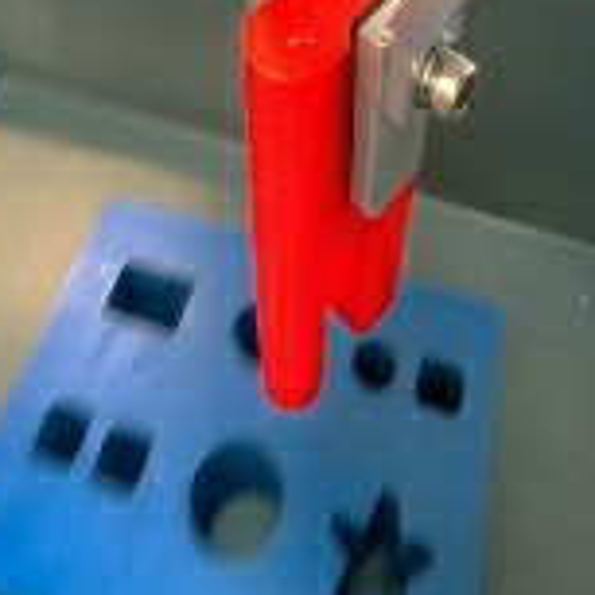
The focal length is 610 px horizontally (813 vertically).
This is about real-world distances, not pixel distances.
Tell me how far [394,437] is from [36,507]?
16.4 cm

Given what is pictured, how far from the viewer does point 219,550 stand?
0.308 metres

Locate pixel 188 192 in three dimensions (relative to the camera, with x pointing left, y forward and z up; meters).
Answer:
(0.076, 0.426, 0.056)

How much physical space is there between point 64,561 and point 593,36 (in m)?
0.338

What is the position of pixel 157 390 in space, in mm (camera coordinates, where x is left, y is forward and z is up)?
(69, 301, -34)

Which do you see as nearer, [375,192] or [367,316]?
[375,192]

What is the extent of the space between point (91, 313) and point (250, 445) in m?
0.103

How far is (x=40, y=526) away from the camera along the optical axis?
273mm

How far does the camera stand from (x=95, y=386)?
0.303m

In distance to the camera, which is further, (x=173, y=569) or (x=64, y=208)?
(x=64, y=208)

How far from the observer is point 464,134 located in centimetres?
38.7

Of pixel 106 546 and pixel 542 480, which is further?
pixel 542 480

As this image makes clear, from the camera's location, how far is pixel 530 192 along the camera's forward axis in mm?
390

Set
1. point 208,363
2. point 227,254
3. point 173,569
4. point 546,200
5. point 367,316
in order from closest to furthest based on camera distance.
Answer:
point 367,316
point 173,569
point 208,363
point 227,254
point 546,200

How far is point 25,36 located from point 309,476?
1.153 feet

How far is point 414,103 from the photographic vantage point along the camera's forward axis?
0.389 ft

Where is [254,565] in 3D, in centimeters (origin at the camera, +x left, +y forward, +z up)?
(1.8, 26.2, -8.6)

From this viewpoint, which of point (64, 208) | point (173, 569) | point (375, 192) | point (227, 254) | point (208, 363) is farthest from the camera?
point (64, 208)

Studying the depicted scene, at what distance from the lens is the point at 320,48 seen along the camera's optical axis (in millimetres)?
118

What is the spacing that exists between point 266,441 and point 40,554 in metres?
0.104

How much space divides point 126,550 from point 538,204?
11.53 inches

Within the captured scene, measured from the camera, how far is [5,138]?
45.6 centimetres

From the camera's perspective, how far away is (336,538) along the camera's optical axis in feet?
0.923
